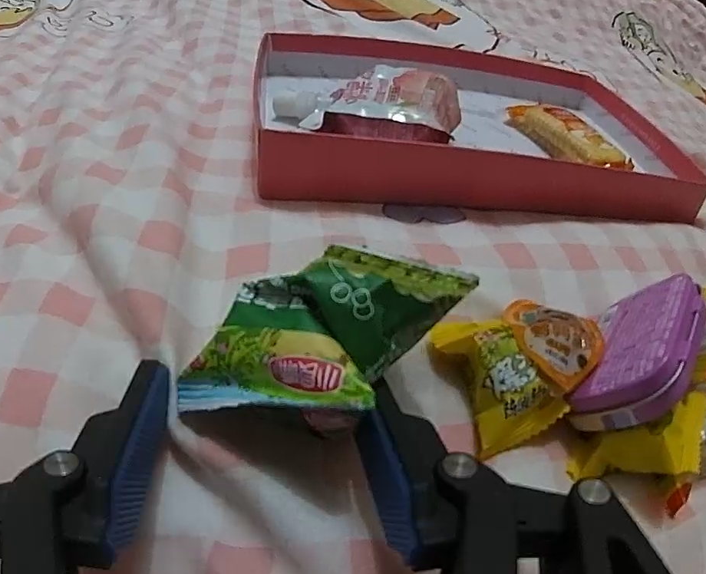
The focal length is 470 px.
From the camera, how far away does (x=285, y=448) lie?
112 mm

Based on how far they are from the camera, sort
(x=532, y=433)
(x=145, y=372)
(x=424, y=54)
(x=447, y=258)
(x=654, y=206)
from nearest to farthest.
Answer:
(x=145, y=372) < (x=532, y=433) < (x=447, y=258) < (x=654, y=206) < (x=424, y=54)

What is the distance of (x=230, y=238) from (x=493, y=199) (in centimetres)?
12.1

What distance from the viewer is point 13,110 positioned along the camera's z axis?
22.0 centimetres

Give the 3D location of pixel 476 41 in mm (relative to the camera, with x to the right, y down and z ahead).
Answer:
(147, -260, 453)

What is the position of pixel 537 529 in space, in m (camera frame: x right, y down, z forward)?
(0.035, 0.043, 0.072)

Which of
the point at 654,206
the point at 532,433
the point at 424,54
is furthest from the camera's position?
the point at 424,54

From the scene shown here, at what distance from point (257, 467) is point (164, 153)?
0.15 metres

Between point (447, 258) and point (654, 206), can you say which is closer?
point (447, 258)

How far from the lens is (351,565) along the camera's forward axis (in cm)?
9.4

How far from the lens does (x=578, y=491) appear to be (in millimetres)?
76

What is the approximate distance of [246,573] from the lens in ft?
0.29

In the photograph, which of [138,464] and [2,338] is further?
[2,338]

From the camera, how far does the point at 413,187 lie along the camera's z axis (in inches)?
7.97

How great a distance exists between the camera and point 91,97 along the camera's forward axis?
0.23 m

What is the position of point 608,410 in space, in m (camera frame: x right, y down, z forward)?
(0.077, 0.037, 0.122)

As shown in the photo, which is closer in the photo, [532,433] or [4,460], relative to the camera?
[4,460]

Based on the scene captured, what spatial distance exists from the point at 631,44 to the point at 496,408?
2.685 feet

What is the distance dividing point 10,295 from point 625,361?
7.63 inches

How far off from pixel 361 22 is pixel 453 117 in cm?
27.4

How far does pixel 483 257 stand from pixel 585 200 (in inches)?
3.49

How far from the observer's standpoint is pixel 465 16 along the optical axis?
528mm

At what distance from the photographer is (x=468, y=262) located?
17.0 cm
